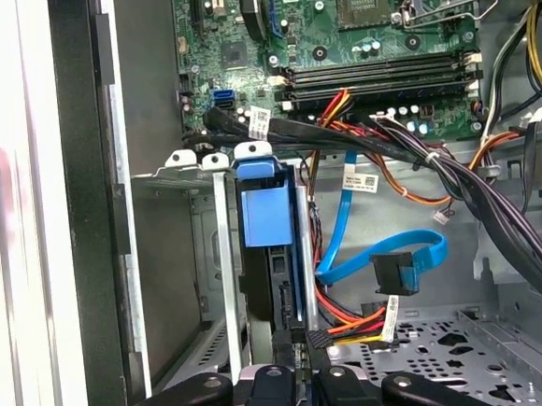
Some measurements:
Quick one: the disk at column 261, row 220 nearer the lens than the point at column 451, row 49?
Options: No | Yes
Yes
